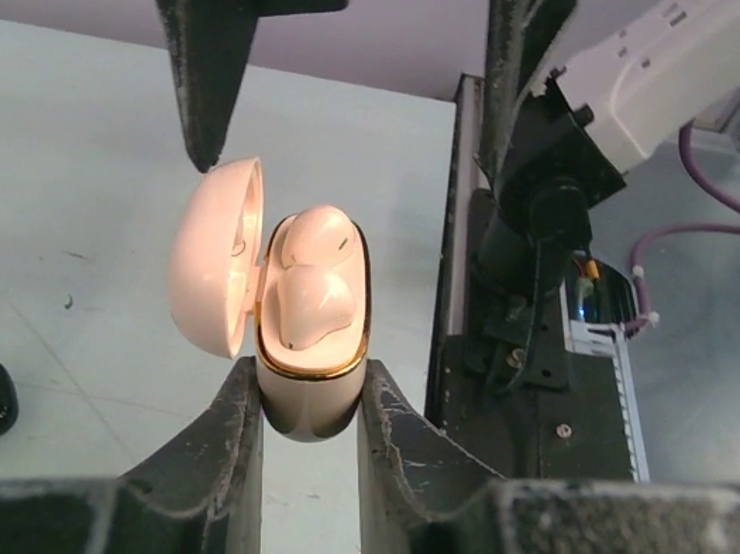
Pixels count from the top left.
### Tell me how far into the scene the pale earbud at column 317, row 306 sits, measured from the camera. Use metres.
Looks like 0.110 m.

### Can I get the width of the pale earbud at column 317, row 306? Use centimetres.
The pale earbud at column 317, row 306: about 1.4 cm.

